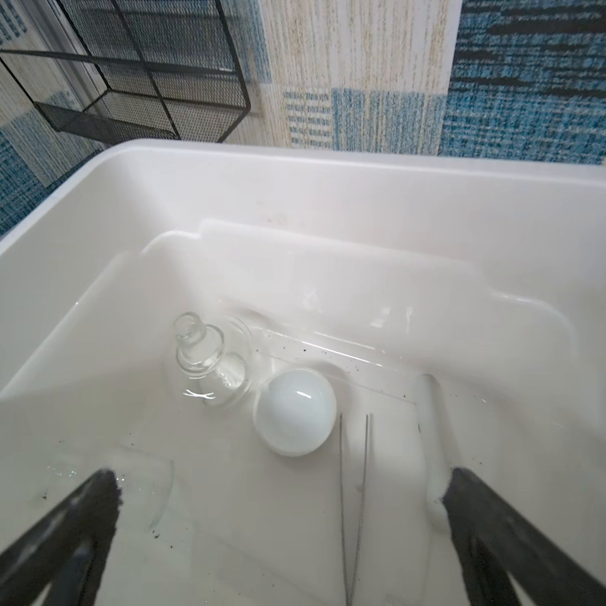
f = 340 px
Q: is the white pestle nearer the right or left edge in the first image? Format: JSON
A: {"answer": "right"}
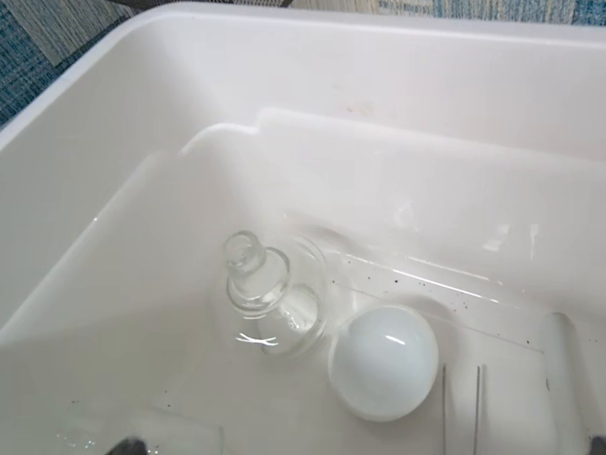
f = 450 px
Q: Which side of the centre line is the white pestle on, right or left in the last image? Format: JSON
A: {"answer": "right"}
